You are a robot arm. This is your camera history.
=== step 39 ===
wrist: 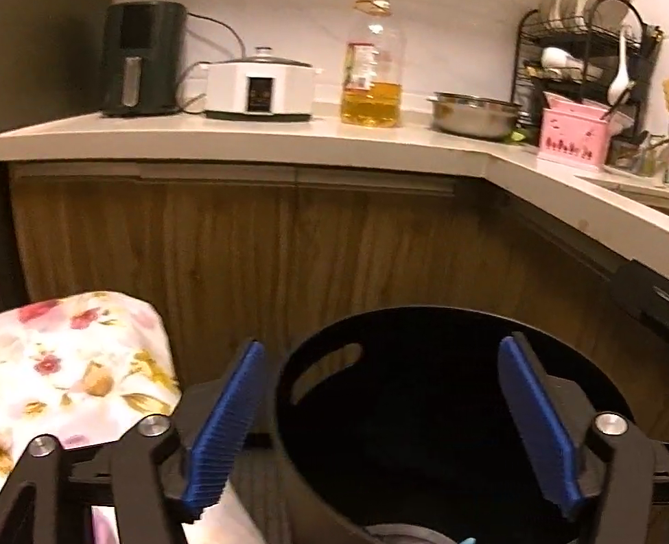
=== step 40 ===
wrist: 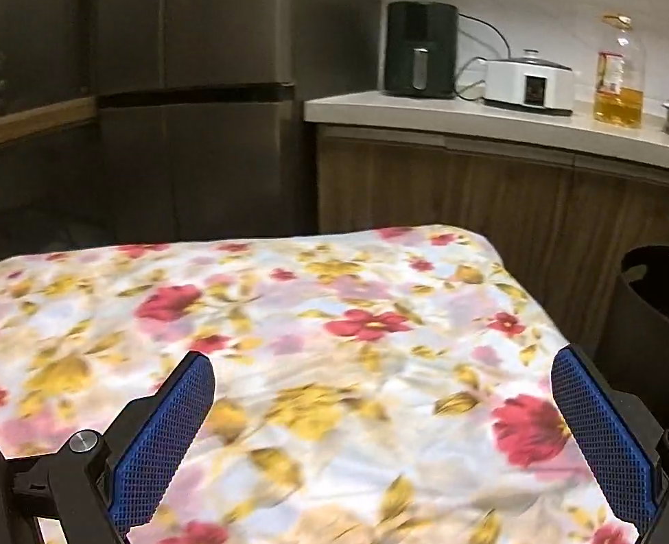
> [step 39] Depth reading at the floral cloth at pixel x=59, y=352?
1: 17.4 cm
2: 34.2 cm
2: 34.2 cm
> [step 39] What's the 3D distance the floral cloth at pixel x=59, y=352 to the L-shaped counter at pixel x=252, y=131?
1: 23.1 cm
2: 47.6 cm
2: 47.6 cm
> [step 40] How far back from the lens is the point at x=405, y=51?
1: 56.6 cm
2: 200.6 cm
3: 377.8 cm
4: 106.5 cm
4: 106.5 cm
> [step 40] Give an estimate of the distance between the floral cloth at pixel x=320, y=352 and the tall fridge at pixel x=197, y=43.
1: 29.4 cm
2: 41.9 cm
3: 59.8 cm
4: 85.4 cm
4: 85.4 cm
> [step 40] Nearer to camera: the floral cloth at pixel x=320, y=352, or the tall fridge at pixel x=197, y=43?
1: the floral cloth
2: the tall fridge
1: the floral cloth
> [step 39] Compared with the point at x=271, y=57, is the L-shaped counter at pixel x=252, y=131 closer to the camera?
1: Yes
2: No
1: Yes
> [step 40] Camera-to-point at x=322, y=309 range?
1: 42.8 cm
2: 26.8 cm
1: 42.8 cm
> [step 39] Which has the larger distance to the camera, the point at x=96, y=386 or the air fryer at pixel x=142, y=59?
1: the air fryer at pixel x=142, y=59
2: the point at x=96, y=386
1: the air fryer at pixel x=142, y=59
